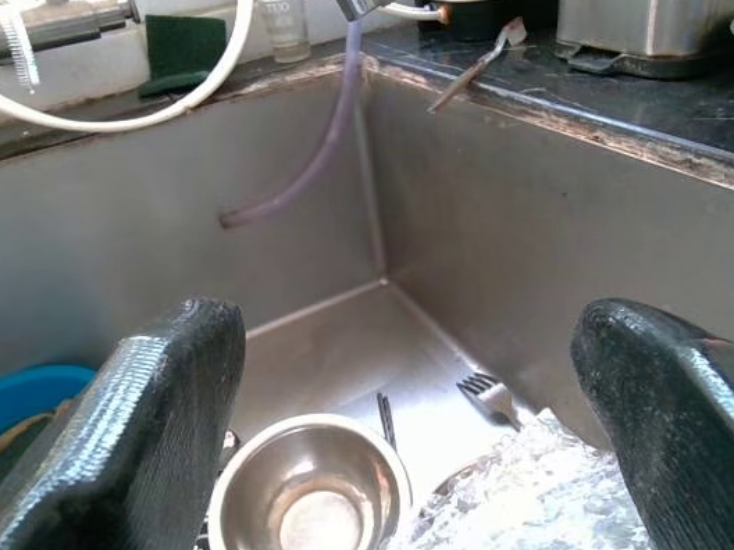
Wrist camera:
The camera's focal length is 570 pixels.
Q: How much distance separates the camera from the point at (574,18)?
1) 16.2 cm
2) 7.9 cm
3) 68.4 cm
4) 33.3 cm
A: 4
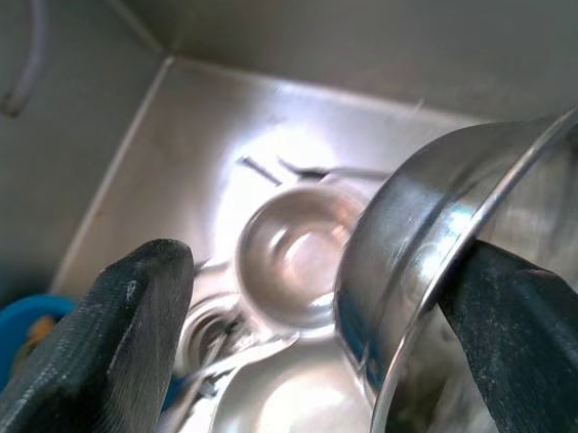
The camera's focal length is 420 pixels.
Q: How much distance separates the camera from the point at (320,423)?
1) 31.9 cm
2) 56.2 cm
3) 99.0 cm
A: 1
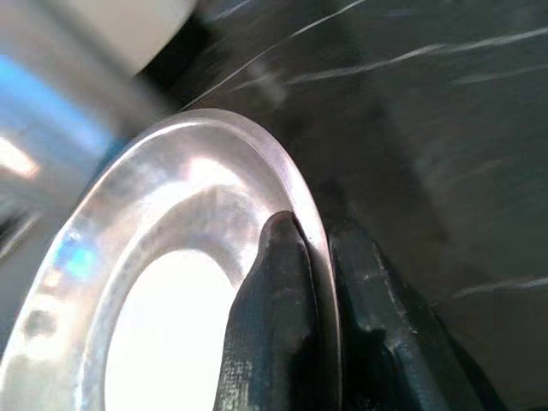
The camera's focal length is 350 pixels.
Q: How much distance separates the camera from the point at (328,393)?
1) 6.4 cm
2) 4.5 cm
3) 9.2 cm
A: 1
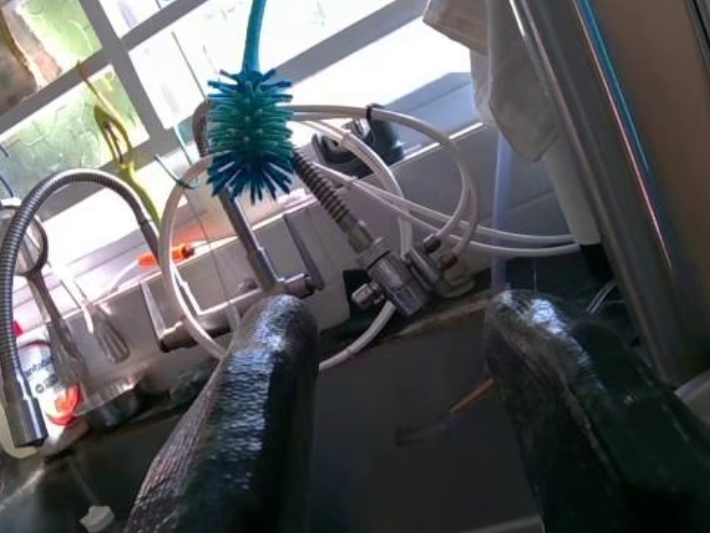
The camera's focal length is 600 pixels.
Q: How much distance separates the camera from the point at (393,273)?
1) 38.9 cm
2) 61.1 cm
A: 1
